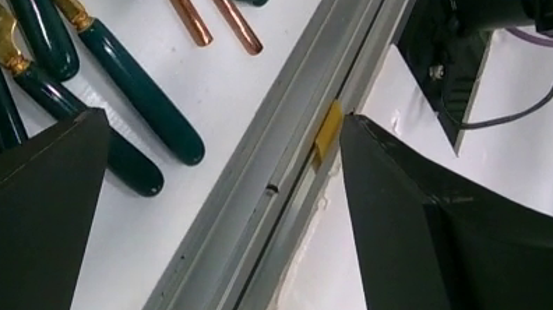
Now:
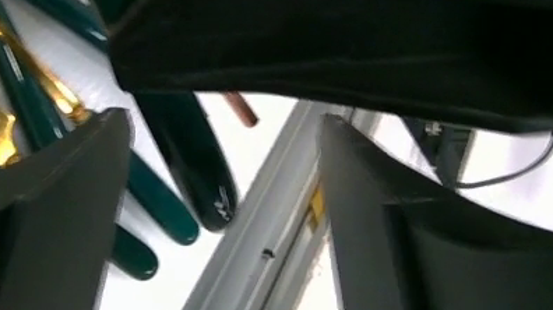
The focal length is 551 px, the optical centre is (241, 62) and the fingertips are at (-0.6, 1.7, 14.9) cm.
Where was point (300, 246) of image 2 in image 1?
[305, 184]
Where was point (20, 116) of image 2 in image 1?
[21, 16]
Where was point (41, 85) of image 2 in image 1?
out of view
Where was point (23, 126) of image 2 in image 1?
[24, 26]
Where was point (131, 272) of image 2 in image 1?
[134, 186]
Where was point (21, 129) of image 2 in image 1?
[23, 29]
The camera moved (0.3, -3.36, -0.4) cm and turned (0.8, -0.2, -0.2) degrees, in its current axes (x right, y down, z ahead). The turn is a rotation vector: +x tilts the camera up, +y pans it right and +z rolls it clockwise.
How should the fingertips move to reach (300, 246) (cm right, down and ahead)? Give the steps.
Same point in image 1: (305, 184)
Lens distortion: small
Without the rotation = (305, 184) rotated by (-0.8, 0.2, 0.2) degrees = (307, 192)
Shift in y = 192 - 246 = -54 px
Pixels from centre = 192 - 62 = 130 px
Depth = (focal length * move down - pixels from centre * move ahead) / shift = (551 * (-3.36) - 130 * (-0.4)) / (-54) = (-1851.36 - (-52)) / (-54) = -1799.36 / (-54) = 33.3 cm
Right of the camera = (x - centre x) * depth / focal length = (300 - 241) * 33.3 / 551 = 3.6 cm
Down from the camera = (y - centre y) * depth / focal length = (246 - 62) * 33.3 / 551 = 11.1 cm
From the fingertips = (right, down, depth) - fingertips = (3.6, 11.1, 33.3) - (-0.6, 1.7, 14.9) = (4.2, 9.4, 18.4) cm
Between the fingers? no
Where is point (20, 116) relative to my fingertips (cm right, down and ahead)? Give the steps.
Same point in image 1: (21, 16)
Lens distortion: small
Without the rotation = (21, 16) rotated by (-0.8, 0.2, 0.2) degrees = (24, 23)
Shift in y = 23 - 116 = -93 px
Pixels from centre = 23 - 62 = -39 px
Depth = (focal length * move down - pixels from centre * move ahead) / shift = (551 * (-3.36) - (-39) * (-0.4)) / (-93) = (-1851.36 - 15.6) / (-93) = -1866.96 / (-93) = 20.1 cm
Right of the camera = (x - centre x) * depth / focal length = (20 - 241) * 20.1 / 551 = -8.1 cm
Down from the camera = (y - centre y) * depth / focal length = (116 - 62) * 20.1 / 551 = 2.0 cm
From the fingertips = (right, down, depth) - fingertips = (-8.1, 2.0, 20.1) - (-0.6, 1.7, 14.9) = (-7.5, 0.3, 5.2) cm
Between the fingers? no
